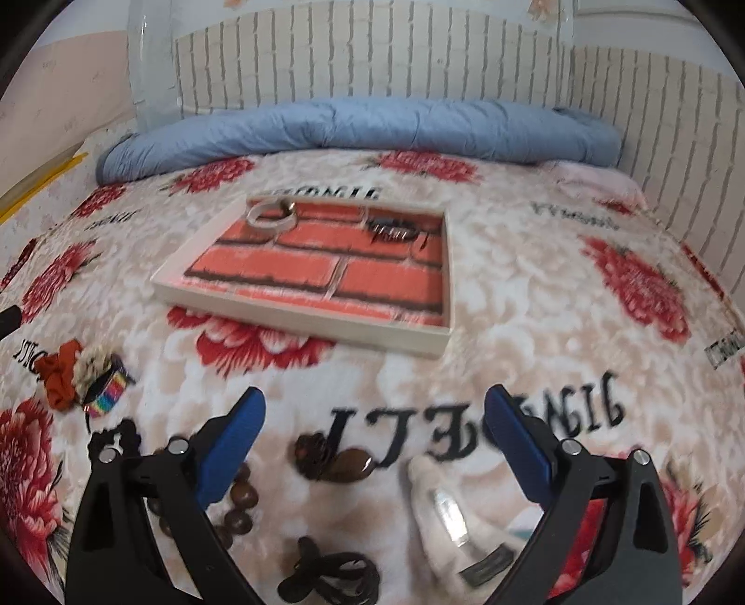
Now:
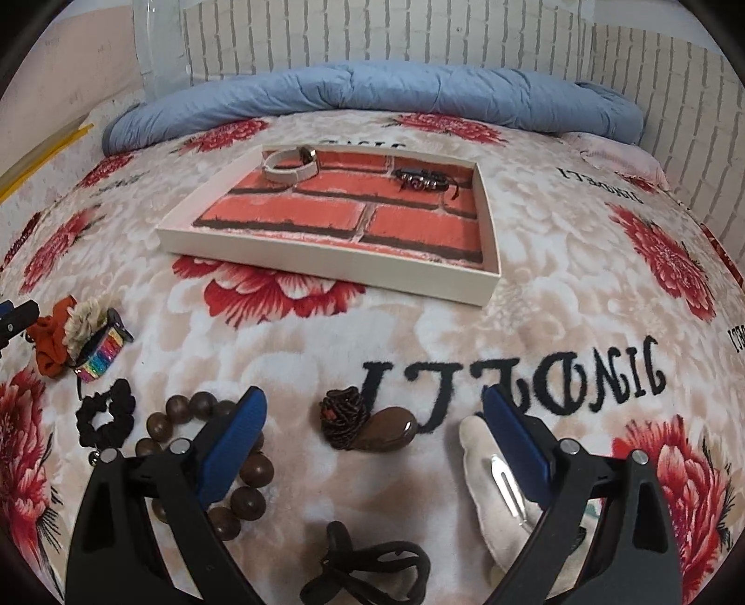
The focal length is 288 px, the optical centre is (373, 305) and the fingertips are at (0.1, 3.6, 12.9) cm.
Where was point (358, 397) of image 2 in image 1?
[324, 439]
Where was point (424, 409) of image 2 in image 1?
[382, 448]
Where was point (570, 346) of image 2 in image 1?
[521, 389]
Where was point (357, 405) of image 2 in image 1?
[324, 445]
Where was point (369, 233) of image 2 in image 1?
[341, 289]
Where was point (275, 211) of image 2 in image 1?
[258, 265]
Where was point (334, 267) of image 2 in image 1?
[307, 325]
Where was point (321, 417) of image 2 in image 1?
[296, 454]
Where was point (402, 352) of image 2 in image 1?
[364, 400]
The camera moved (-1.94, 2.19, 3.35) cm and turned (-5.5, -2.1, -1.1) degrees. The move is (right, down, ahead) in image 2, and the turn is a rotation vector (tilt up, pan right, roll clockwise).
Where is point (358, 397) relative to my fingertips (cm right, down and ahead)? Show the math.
In image 1: (324, 439)
Lens distortion: too large to triangulate
Depth by eye ≈ 15.0 cm
Right of the camera ≈ -0.8 cm
Down from the camera ≈ 5.0 cm
Offset = (right, down, depth) − fingertips = (-0.8, 5.0, 15.0) − (0.1, 3.6, 12.9) = (-0.9, 1.4, 2.1) cm
Between the fingers? no
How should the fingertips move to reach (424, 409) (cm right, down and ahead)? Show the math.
In image 1: (382, 448)
Lens distortion: too large to triangulate
Depth by eye ≈ 16.3 cm
Right of the camera ≈ 3.1 cm
Down from the camera ≈ 6.2 cm
Offset = (right, down, depth) − fingertips = (3.1, 6.2, 16.3) − (0.1, 3.6, 12.9) = (3.0, 2.6, 3.4) cm
Between the fingers? no
